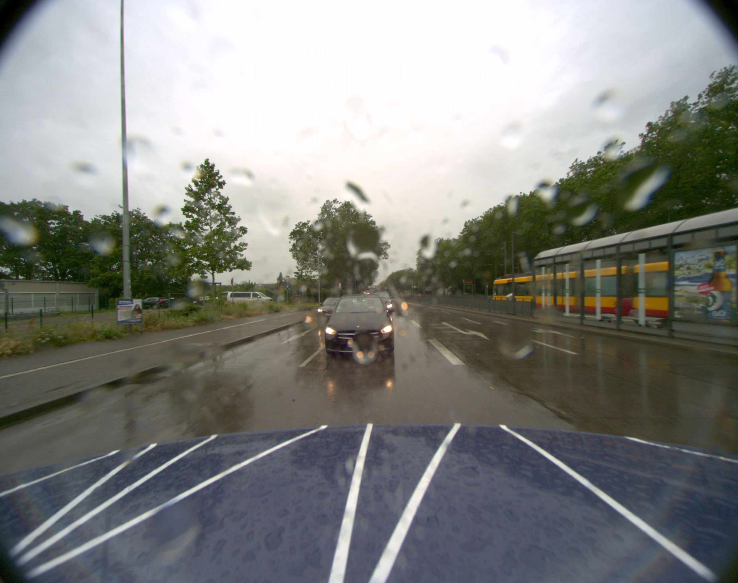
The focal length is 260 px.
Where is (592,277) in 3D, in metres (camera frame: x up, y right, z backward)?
(1.12, 14.42, -16.83)

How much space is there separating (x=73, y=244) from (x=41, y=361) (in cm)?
5084

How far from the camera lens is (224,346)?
8253 mm

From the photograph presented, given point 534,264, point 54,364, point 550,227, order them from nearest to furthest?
point 54,364 → point 534,264 → point 550,227

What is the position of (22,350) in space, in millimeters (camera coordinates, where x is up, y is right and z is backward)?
(-1351, -8437, -6286)

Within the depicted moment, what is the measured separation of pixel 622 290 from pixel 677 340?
6.32 ft

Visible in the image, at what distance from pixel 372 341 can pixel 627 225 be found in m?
38.1

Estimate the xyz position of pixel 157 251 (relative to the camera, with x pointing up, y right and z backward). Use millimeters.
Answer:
(6879, -34406, -41805)

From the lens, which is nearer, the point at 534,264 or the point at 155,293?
the point at 534,264

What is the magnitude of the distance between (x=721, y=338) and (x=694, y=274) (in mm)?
1559

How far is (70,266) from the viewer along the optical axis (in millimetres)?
39068

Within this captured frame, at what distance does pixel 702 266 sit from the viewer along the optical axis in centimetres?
619

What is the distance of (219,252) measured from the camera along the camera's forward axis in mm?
15239

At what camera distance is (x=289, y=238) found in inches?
1887

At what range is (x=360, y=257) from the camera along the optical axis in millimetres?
40336

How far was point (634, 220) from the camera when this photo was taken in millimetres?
27376

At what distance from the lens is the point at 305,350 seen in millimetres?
7969

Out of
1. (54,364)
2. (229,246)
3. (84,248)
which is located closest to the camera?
(54,364)

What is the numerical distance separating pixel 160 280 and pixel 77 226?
22.2m

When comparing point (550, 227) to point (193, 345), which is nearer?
point (193, 345)

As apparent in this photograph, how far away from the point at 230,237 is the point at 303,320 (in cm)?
614

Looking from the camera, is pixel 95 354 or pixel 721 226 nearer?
pixel 721 226

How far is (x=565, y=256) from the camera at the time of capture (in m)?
10.6
